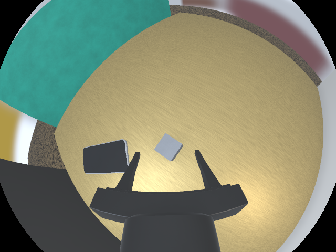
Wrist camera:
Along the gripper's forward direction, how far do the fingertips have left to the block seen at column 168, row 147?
Roughly 1.6 cm.
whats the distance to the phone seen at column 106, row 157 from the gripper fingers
About 14.9 cm from the phone seen at column 106, row 157.
